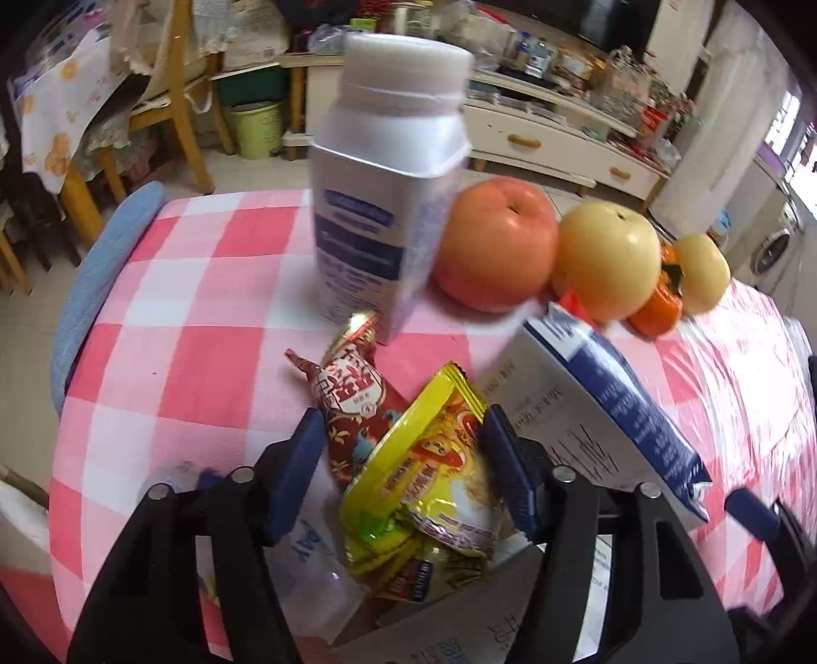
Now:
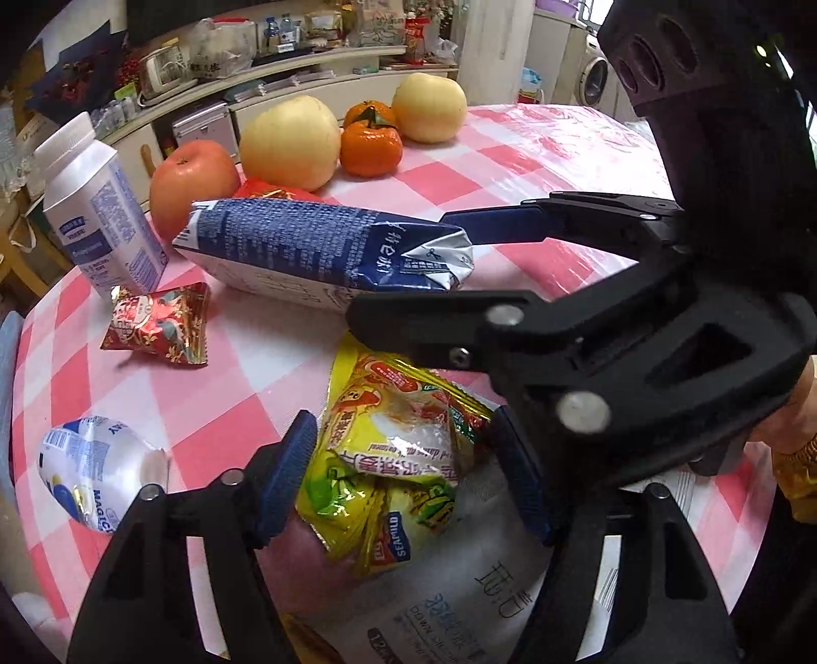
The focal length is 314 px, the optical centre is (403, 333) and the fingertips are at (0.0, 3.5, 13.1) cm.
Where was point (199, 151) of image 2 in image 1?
[539, 214]
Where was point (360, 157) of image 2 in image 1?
[648, 313]
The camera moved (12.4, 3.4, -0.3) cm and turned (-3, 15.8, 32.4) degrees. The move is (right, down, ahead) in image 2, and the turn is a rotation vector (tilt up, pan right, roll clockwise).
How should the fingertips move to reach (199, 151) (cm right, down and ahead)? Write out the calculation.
In image 1: (539, 214)
Lens distortion: too large to triangulate
Estimated depth ~ 15.2 cm
Right of the camera ~ -13.8 cm
Down from the camera ~ -12.3 cm
Offset = (right, down, depth) - fingertips = (-13.8, -12.3, 15.2) - (0.0, 3.5, 13.1) = (-13.8, -15.8, 2.1) cm
Between the fingers? no
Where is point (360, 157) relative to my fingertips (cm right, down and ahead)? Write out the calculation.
In image 1: (648, 313)
Lens distortion: too large to triangulate
Estimated depth ~ 21.5 cm
Right of the camera ~ -3.4 cm
Down from the camera ~ -13.7 cm
Offset = (right, down, depth) - fingertips = (-3.4, -13.7, 21.5) - (0.0, 3.5, 13.1) = (-3.4, -17.2, 8.4) cm
Between the fingers? no
